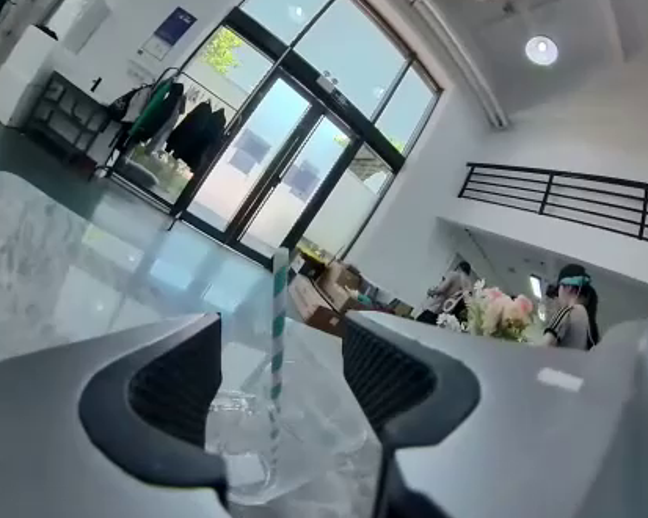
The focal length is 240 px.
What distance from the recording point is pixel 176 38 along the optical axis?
4.912 feet

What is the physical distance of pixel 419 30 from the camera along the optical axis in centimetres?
266.8

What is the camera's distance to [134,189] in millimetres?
2188

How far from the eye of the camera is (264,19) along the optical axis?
1.996m

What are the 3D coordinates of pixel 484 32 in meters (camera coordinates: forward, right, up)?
(2.736, 3.207, 3.878)

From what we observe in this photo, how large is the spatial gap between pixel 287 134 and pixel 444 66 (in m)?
3.189

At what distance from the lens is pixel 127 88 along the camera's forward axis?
151.1 cm

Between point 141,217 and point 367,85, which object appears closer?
point 141,217

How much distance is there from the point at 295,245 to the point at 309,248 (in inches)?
10.18

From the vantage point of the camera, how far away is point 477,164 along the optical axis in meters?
4.020

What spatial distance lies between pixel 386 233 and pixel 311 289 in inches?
63.17

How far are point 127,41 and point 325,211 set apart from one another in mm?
3408

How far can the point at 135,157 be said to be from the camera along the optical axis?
2166mm

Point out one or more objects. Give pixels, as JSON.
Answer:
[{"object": "clear glass cup", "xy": [237, 443]}, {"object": "green-and-white striped straw", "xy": [278, 352]}]

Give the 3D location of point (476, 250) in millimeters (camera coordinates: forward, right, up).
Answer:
(5166, 3506, 65)

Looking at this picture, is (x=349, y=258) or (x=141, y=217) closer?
(x=141, y=217)

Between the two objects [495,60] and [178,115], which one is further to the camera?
[495,60]

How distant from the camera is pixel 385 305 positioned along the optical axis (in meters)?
3.551
